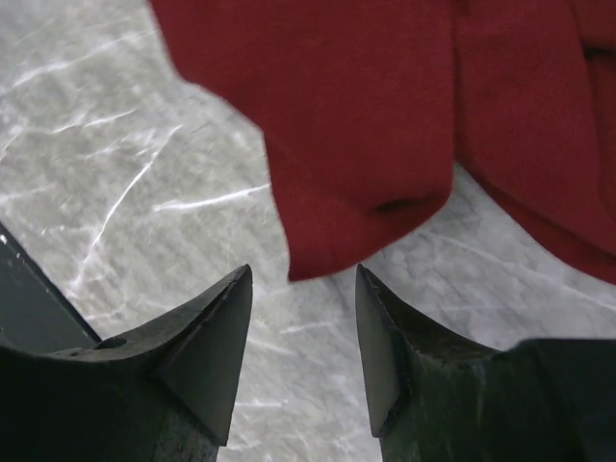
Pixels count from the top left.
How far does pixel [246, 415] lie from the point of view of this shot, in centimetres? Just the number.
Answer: 23.3
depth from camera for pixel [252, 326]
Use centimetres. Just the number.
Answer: 20.7
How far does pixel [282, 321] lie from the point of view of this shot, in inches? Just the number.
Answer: 7.9
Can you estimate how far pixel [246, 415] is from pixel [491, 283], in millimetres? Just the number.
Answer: 166
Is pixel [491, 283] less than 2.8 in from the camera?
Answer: nope
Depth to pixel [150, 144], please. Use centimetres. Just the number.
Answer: 18.6
